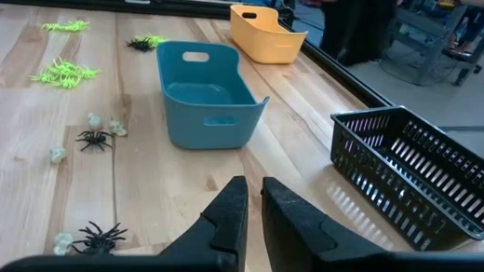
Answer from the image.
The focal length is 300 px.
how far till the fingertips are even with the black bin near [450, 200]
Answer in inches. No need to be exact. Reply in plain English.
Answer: Counting only the direction the gripper points, the black bin near [450, 200] is ahead of the jaw tips by 8 in.
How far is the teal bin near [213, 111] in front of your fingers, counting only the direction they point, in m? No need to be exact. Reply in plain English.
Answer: The forward distance from the fingertips along the gripper's pointing direction to the teal bin near [213, 111] is 0.20 m.
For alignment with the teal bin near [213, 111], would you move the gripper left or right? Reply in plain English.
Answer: With respect to the fingers, the teal bin near [213, 111] is located on the left.
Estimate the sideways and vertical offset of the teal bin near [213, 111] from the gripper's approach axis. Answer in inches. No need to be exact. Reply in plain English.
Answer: The in-plane displacement from the gripper axis to the teal bin near [213, 111] amounts to 1 in to the left and 1 in down.
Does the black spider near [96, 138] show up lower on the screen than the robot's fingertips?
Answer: No.
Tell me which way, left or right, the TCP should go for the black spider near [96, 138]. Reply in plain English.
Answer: The black spider near [96, 138] lies to the gripper's left.
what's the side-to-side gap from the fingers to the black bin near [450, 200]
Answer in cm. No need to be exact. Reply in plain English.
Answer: Measured sideways from the fingers, the position of the black bin near [450, 200] is 24 cm to the right.
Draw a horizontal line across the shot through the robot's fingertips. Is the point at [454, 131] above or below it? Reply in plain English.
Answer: The point at [454, 131] appears above the robot's fingertips in the shot.
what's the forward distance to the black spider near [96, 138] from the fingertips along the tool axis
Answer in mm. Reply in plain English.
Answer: The fingertips would come level with the black spider near [96, 138] after a forward move of 230 mm.
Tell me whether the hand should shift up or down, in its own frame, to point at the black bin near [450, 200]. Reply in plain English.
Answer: For pointing at the black bin near [450, 200], the required vertical shift in the gripper frame is down.
